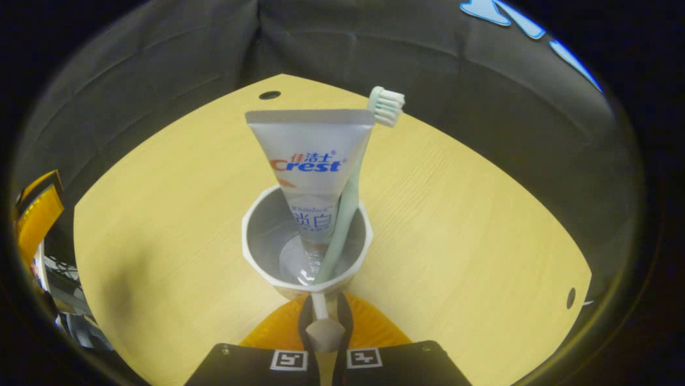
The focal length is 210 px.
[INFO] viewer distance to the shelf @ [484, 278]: Not in view
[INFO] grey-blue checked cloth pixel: Not found
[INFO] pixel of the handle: [323, 333]
